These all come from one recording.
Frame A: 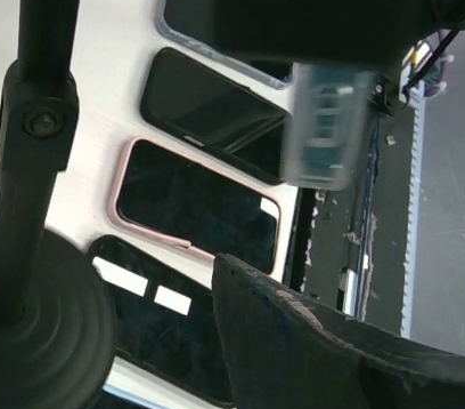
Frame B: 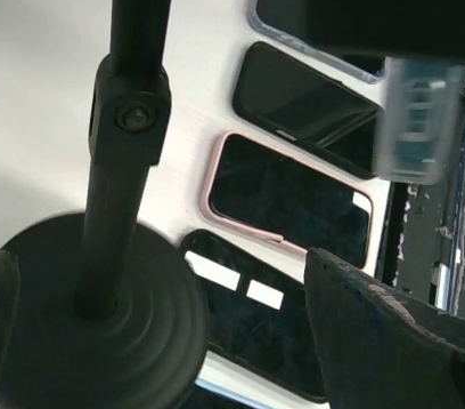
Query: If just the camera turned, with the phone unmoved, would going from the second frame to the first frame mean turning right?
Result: yes
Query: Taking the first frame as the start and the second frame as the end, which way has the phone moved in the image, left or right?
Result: right
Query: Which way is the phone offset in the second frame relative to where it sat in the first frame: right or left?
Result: right
